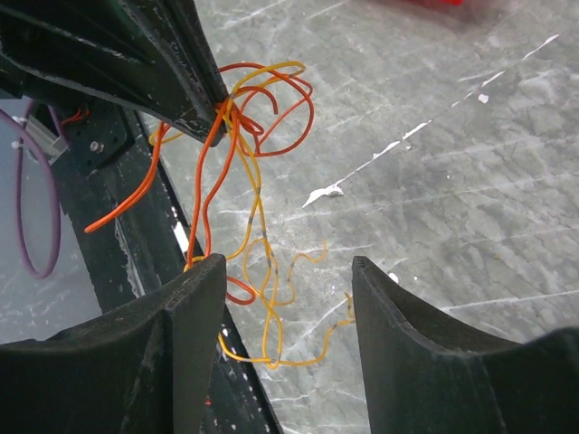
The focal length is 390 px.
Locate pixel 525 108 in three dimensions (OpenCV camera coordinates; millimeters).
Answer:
(161, -74, 260)

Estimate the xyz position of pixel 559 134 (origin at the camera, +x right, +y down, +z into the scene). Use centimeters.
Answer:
(17.8, -5.4, 25.0)

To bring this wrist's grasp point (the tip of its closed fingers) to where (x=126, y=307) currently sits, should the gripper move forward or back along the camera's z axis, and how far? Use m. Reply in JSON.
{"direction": "back", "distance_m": 0.054}

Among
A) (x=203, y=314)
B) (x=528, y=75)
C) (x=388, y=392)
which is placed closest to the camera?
(x=388, y=392)

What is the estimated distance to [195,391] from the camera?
0.109 m

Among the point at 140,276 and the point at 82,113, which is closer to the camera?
the point at 140,276

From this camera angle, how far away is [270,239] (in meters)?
0.326

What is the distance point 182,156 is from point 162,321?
309 mm

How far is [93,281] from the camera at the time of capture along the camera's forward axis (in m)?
0.393

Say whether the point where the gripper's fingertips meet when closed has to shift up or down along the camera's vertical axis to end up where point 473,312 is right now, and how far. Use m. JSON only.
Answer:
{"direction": "down", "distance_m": 0.046}

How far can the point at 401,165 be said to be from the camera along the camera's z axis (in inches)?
11.41

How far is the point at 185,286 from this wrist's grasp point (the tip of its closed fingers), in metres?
0.049

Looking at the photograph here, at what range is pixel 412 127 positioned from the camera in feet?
0.952

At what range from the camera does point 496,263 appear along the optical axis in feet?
0.838

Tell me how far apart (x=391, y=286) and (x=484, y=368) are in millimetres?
67

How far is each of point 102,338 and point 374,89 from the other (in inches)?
11.17

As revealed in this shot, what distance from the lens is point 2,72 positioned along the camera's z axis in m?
0.331

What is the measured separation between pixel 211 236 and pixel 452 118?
0.218 metres

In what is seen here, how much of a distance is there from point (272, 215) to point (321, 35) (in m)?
0.159

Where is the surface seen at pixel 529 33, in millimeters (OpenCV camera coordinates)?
(167, -128, 265)

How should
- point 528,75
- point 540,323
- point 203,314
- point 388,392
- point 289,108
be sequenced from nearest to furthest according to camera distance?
point 388,392 → point 203,314 → point 540,323 → point 528,75 → point 289,108

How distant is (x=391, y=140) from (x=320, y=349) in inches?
6.57

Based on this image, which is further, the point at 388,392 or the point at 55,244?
the point at 55,244

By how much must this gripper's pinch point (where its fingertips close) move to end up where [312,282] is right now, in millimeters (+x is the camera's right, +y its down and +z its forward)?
(19, 33, 157)

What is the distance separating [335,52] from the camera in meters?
0.325

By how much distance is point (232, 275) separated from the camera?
0.336 metres
